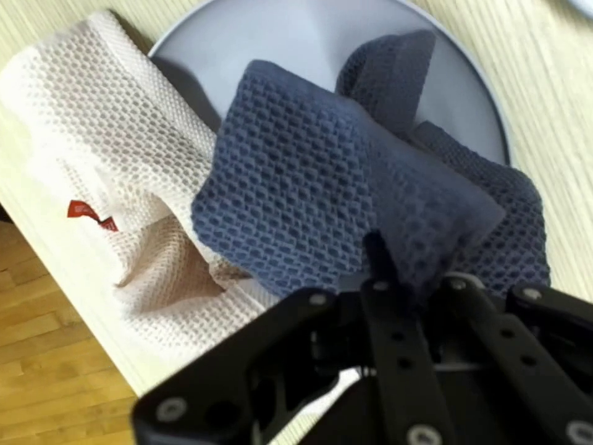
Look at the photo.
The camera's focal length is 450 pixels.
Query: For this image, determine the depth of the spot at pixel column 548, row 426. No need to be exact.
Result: 70 millimetres
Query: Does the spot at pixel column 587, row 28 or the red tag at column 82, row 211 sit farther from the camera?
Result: the red tag at column 82, row 211
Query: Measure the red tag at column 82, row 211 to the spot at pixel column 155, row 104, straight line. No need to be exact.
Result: 82 millimetres
